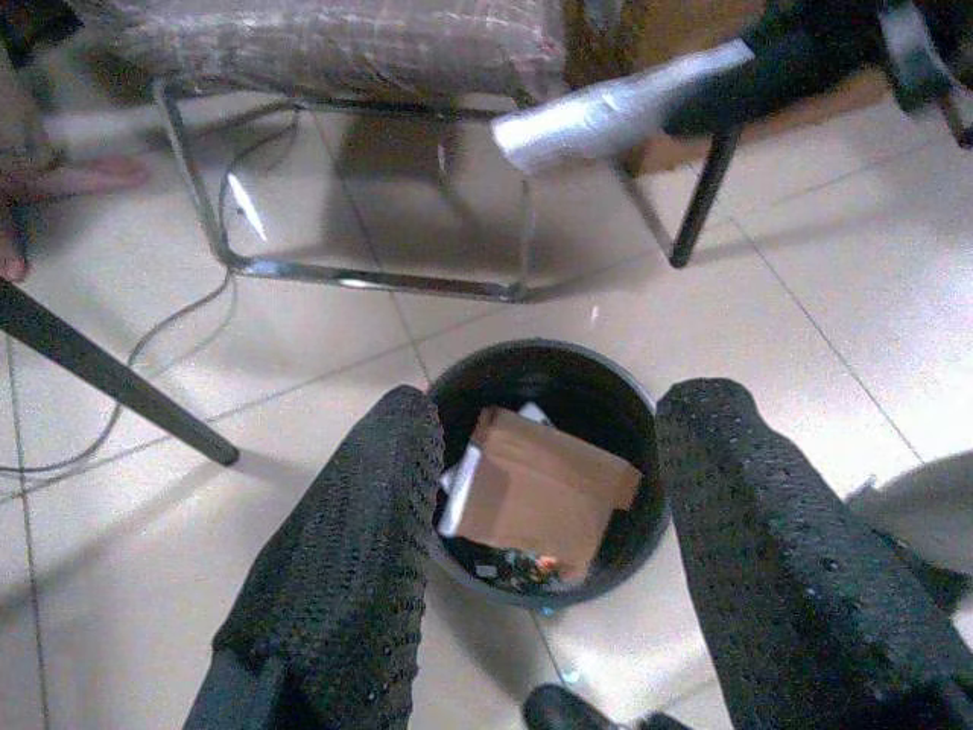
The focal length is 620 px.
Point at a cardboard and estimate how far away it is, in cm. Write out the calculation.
Pixel: (545, 493)
Edges: (520, 549), (567, 433)
Size in the image = sqrt((567 - 520)**2 + (549 - 433)**2) = 125 px
Real size ~ 13.5 cm
Depth = focal length * real size / size in the image = 620 * 13.5 / 125 = 67.0 cm
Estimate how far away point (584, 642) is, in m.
0.725
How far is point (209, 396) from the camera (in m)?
0.862
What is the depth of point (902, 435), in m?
0.839
